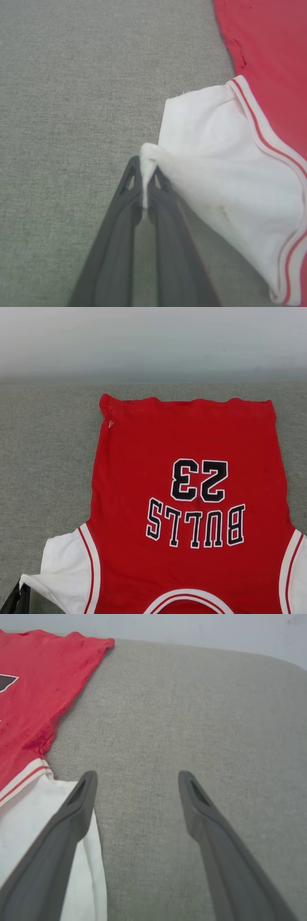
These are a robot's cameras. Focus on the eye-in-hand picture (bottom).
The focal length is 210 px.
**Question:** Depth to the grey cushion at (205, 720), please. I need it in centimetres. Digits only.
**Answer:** 25.8

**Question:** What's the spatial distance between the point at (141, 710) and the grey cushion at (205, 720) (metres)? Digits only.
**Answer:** 0.078

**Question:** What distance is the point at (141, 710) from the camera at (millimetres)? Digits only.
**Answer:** 254

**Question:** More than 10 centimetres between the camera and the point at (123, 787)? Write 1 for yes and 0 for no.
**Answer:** 1

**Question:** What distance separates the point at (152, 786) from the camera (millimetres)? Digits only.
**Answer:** 201

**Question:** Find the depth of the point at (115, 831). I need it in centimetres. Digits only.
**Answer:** 17.6

